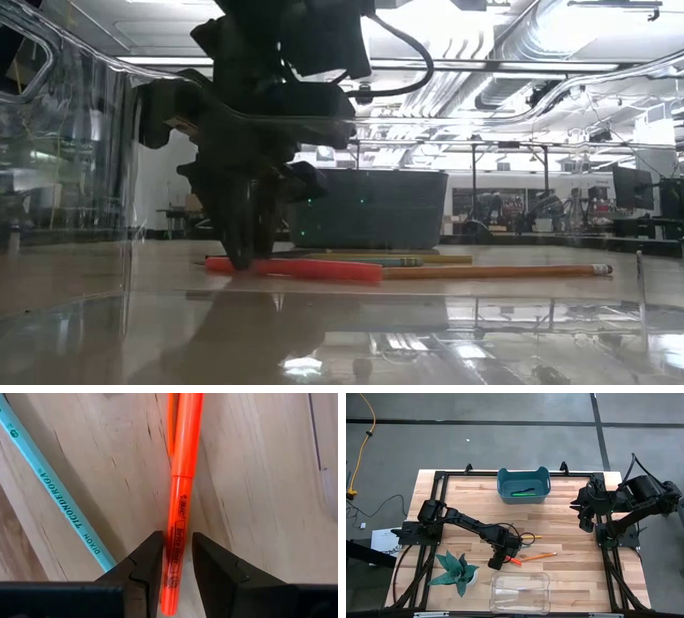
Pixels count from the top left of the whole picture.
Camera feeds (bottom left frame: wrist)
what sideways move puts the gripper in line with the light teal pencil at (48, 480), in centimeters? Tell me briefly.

About 6.1 centimetres to the left.

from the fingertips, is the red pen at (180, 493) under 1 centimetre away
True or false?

False

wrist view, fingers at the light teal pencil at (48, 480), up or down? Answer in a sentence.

It's up.

